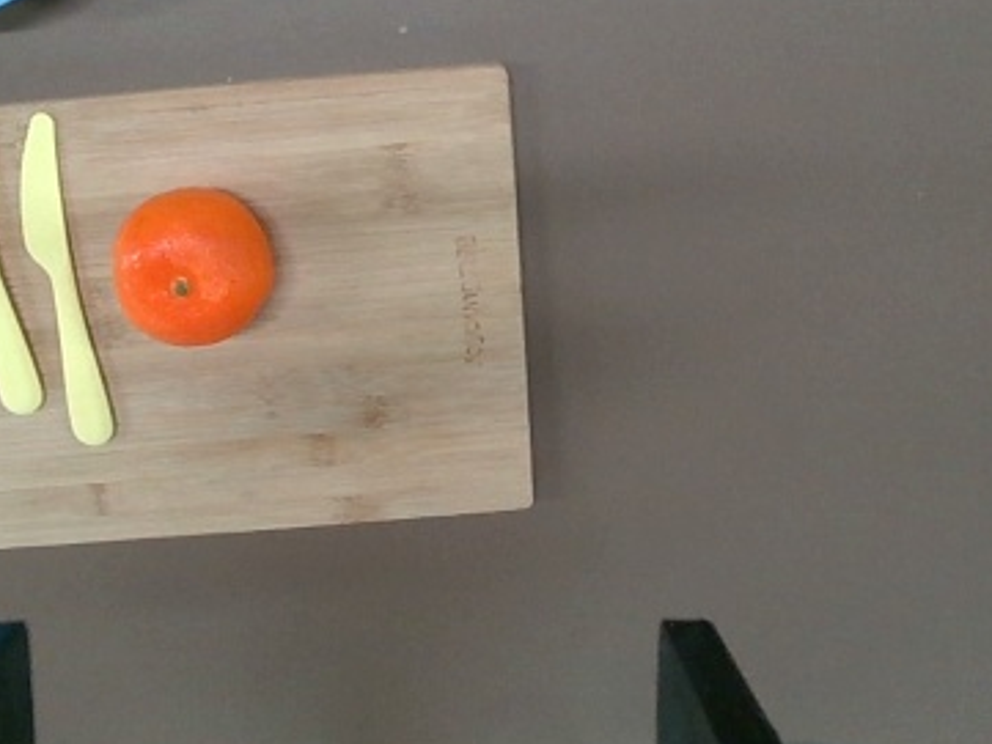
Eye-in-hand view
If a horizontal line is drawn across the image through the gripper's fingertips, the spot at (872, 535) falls above it.
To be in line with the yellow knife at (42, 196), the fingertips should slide 0.176 meters to the left.
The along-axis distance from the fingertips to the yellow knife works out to 0.370 meters.
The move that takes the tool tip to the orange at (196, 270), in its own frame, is 0.089 meters to the left, 0.022 meters up and 0.320 meters forward.
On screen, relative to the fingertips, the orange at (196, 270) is higher.
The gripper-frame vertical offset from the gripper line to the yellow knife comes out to 0.053 meters up.
